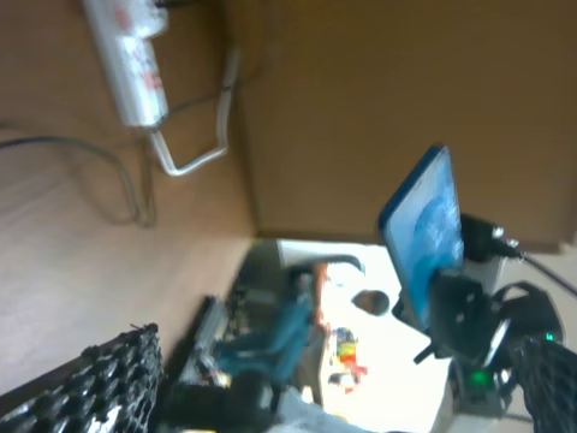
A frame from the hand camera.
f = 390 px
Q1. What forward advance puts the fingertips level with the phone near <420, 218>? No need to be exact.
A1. About 16cm, forward only.

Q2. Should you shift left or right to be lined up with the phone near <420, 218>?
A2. Confirmed: right.

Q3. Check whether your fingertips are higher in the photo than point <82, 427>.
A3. Yes.

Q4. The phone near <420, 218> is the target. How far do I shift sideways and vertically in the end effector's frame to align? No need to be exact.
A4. It's 5cm to the right and 4cm down.

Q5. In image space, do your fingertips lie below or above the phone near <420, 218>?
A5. The fingertips appear below the phone near <420, 218> in the photo.

